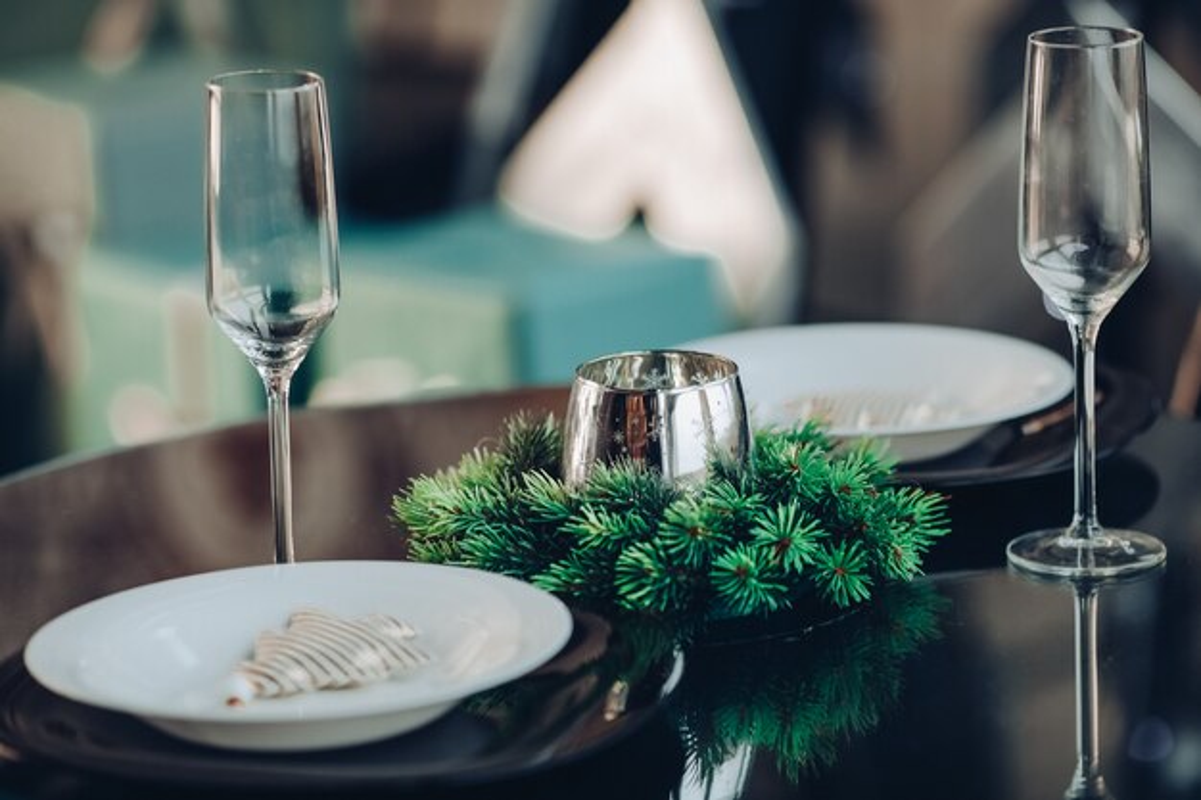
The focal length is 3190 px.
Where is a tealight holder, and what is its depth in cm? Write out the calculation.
Location: (657, 415)
Edges: (565, 421), (745, 411)
Apparent span = √((745 - 565)² + (421 - 411)²) = 180 px
True span ≈ 8.0 cm
Distance = focal length × true span / apparent span = 3190 × 8.0 / 180 = 141.8 cm
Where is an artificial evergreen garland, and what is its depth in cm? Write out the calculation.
Location: (674, 526)
Edges: (394, 511), (946, 530)
Apparent span = √((946 - 394)² + (530 - 511)²) = 552 px
True span ≈ 24.2 cm
Distance = focal length × true span / apparent span = 3190 × 24.2 / 552 = 139.9 cm
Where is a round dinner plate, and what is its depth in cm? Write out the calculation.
Location: (240, 605)
Edges: (25, 662), (570, 632)
Apparent span = √((570 - 25)² + (662 - 632)²) = 546 px
True span ≈ 22.5 cm
Distance = focal length × true span / apparent span = 3190 × 22.5 / 546 = 131.5 cm
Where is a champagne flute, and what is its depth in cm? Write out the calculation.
Location: (1084, 250)
Edges: (1084, 27), (1084, 576)
Apparent span = 576 - 27 = 549 px
True span ≈ 24.9 cm
Distance = focal length × true span / apparent span = 3190 × 24.9 / 549 = 144.7 cm
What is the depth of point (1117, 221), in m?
1.447
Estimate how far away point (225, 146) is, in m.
1.405
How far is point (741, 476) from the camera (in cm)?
140.3
